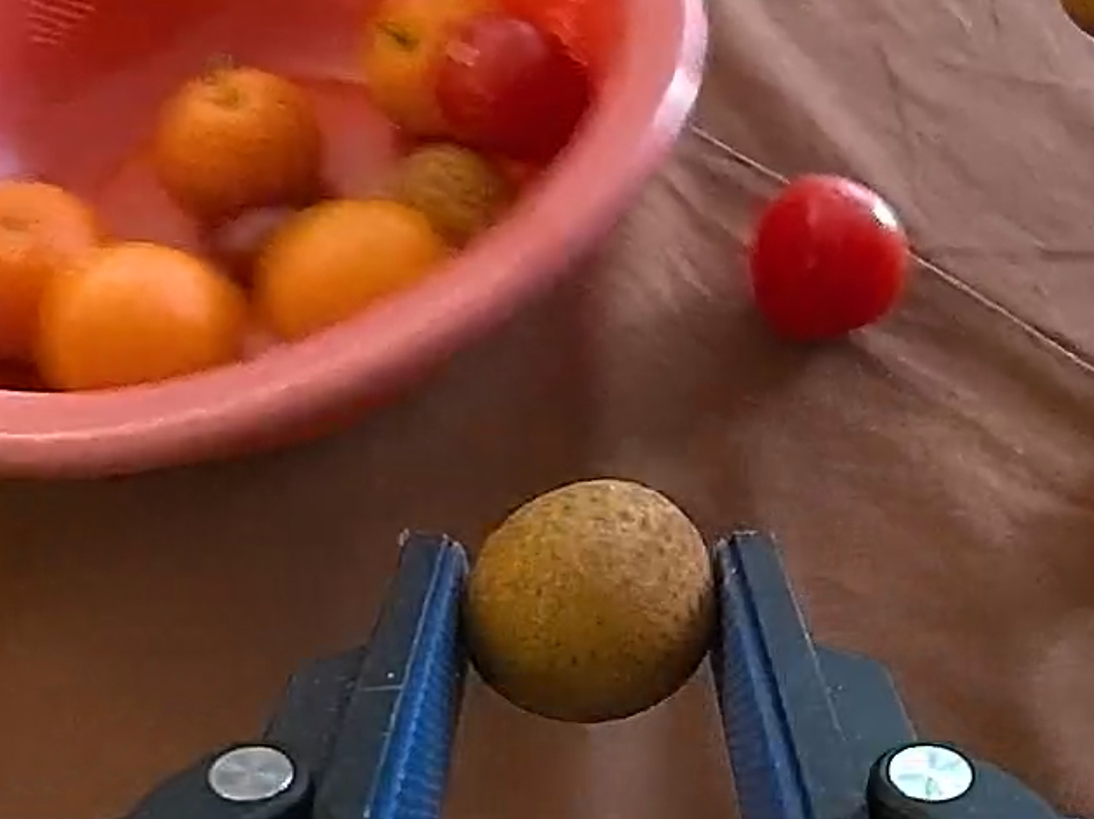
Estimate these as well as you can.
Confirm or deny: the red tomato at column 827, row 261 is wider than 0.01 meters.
yes
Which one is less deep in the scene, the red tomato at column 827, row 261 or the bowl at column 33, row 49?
red tomato
